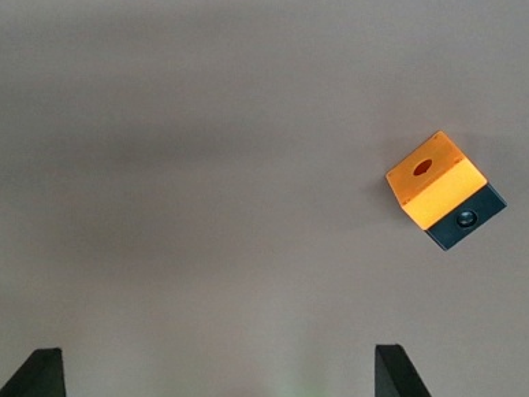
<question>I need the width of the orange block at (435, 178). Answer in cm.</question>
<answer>6.8 cm.</answer>
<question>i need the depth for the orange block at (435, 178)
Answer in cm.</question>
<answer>46.3 cm.</answer>
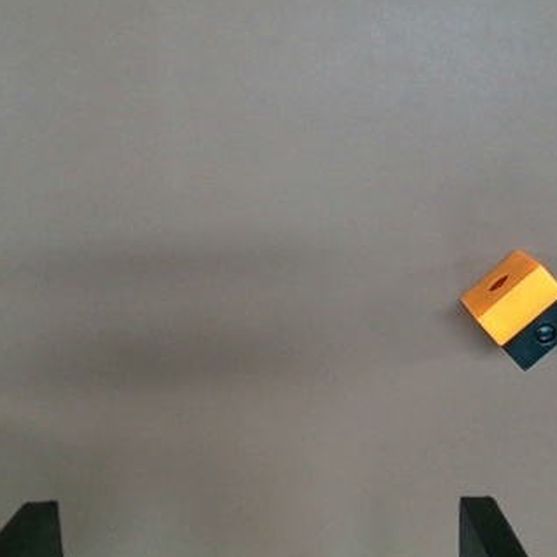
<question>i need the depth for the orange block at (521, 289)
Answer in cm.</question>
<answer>56.5 cm.</answer>
